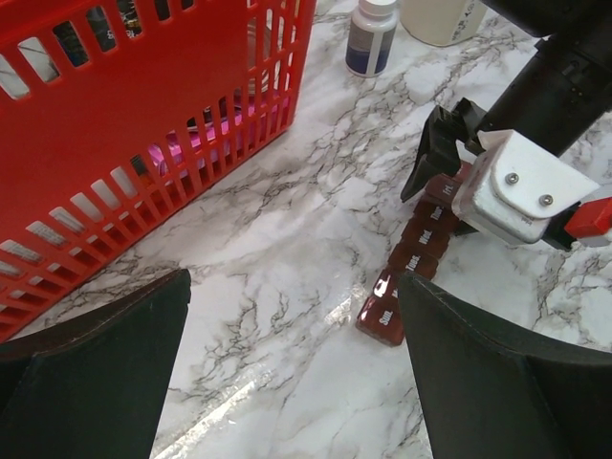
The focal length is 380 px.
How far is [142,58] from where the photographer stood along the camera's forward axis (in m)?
0.205

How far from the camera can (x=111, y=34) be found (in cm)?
21.1

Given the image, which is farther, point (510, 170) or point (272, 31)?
point (272, 31)

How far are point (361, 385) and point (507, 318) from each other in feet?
0.466

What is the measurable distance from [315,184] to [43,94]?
24.3 cm

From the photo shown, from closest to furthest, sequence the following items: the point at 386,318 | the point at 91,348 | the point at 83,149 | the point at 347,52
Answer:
the point at 91,348
the point at 83,149
the point at 386,318
the point at 347,52

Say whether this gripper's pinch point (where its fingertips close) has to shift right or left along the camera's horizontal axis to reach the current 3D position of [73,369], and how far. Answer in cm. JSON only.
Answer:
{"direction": "left", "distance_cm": 4.3}

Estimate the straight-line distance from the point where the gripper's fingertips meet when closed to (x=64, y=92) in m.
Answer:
0.151

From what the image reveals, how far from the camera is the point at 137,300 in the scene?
0.109 metres

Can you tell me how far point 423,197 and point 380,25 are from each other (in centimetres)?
19.2

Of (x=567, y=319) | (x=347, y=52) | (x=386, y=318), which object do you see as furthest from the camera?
(x=347, y=52)

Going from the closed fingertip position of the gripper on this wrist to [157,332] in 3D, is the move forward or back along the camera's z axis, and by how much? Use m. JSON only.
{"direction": "back", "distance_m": 0.030}

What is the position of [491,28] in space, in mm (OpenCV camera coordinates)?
(247, -277, 499)

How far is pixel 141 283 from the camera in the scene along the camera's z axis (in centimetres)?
32.8

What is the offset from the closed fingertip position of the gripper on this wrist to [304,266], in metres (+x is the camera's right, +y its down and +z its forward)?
(0.003, 0.011, 0.191)

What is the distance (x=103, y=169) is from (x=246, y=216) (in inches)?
5.59

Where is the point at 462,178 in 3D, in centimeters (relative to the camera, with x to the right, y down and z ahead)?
(14.8, -5.4, 35.9)

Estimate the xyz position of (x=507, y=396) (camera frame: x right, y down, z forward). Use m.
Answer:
(0.036, 0.030, 0.068)

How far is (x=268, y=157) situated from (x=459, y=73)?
266 millimetres

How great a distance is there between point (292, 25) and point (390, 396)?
0.297 meters

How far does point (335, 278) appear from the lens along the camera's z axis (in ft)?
1.102

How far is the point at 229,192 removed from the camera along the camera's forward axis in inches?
14.64

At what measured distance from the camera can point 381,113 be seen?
42.5 centimetres

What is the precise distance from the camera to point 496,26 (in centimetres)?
50.1

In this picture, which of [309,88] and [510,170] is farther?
[309,88]

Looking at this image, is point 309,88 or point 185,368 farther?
point 309,88

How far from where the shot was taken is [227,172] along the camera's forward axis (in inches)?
14.37
